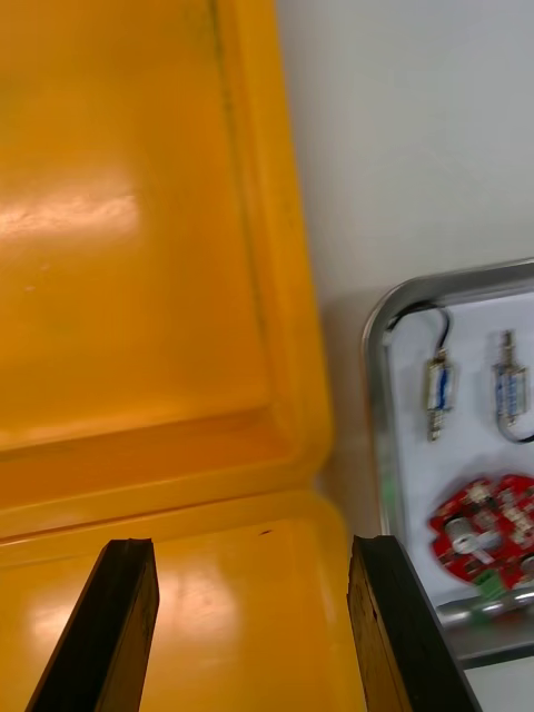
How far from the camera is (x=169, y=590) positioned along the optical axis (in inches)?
11.30

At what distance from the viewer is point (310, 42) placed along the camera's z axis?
0.782 ft

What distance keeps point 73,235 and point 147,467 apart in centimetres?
13.4

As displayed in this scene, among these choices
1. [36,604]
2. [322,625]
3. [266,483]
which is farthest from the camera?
[36,604]

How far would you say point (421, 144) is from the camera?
252mm

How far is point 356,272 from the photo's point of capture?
0.858 feet

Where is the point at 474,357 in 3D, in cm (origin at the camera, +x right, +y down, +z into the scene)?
(13.7, 0.8, 27.4)

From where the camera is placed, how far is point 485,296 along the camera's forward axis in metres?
0.262

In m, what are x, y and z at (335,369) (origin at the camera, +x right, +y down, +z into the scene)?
(0.049, 0.015, 0.271)

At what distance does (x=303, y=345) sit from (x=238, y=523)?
9.2cm

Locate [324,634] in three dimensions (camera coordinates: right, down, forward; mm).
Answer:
(36, 153, 229)

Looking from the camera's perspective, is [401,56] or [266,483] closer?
[266,483]

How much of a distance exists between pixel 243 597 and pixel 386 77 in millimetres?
335

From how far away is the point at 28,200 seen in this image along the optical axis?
238 millimetres

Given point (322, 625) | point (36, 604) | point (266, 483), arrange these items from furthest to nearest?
point (36, 604), point (322, 625), point (266, 483)

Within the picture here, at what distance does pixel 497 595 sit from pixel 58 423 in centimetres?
31.7

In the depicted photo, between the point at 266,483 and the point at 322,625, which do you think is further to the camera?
the point at 322,625

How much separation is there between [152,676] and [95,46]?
0.392 meters

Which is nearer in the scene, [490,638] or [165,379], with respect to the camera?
[165,379]

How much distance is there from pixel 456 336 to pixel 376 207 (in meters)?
0.094

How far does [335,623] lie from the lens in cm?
22.6

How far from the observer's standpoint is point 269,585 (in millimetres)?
292

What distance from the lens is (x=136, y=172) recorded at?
241mm
